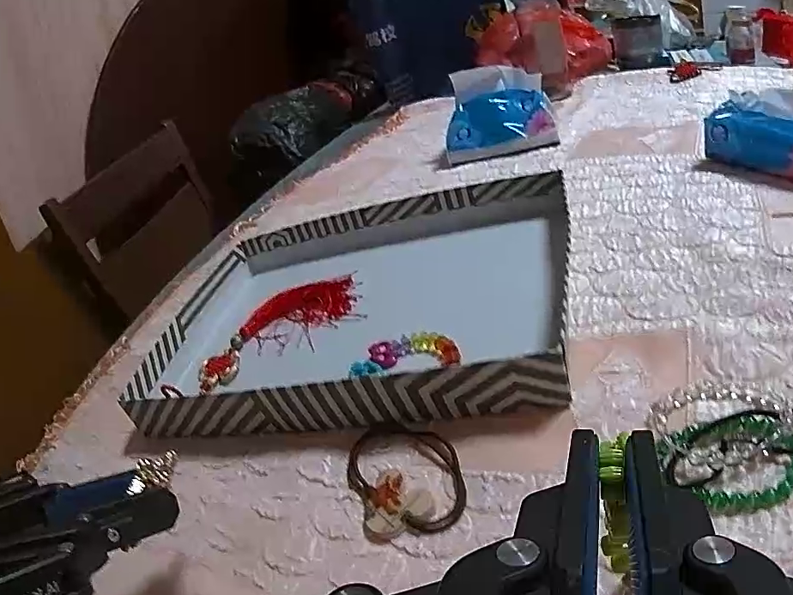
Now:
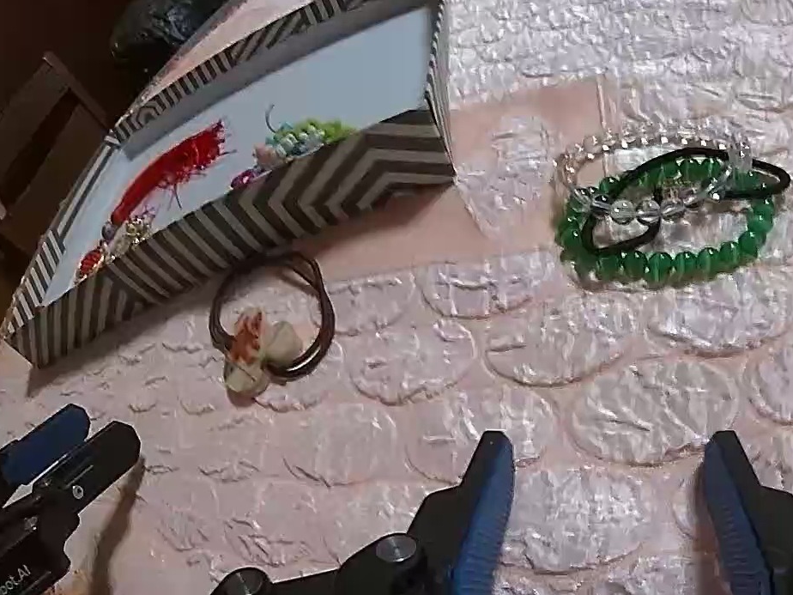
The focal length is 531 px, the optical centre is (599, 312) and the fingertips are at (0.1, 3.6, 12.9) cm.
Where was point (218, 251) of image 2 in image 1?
[363, 412]
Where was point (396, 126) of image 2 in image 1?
[536, 361]
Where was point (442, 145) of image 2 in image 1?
[566, 378]
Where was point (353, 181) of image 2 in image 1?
[491, 392]
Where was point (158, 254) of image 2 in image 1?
[306, 398]
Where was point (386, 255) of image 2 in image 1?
[513, 456]
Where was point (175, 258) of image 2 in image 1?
[321, 406]
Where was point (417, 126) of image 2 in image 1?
[551, 364]
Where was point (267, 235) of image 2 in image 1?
[409, 412]
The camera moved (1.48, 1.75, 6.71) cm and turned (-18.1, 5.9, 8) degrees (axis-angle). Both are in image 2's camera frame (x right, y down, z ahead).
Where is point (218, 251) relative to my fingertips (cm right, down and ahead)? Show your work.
In image 1: (363, 412)
Lens distortion: too large to triangulate
Estimated depth ≈ 18.4 cm
Right of the camera ≈ -16.4 cm
Down from the camera ≈ -2.7 cm
Offset = (right, down, depth) − fingertips = (-16.4, -2.7, 18.4) − (0.1, 3.6, 12.9) = (-16.5, -6.3, 5.5) cm
Would the fingertips close on that exact spot? no
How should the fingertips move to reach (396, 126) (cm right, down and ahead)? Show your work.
In image 1: (536, 361)
Lens distortion: too large to triangulate
Estimated depth ≈ 16.7 cm
Right of the camera ≈ -7.0 cm
Down from the camera ≈ -6.5 cm
Offset = (right, down, depth) − fingertips = (-7.0, -6.5, 16.7) − (0.1, 3.6, 12.9) = (-7.1, -10.1, 3.8) cm
Would the fingertips close on that exact spot? no
